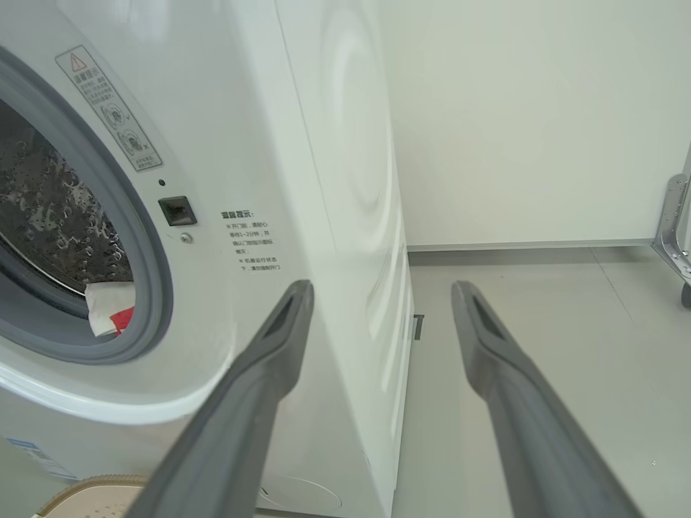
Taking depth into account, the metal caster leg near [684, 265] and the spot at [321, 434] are 35.0 inches apart.
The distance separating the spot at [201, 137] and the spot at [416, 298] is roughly 30.3 inches.
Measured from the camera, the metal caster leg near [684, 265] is 29.0 inches away.
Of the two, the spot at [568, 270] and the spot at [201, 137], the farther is the spot at [568, 270].
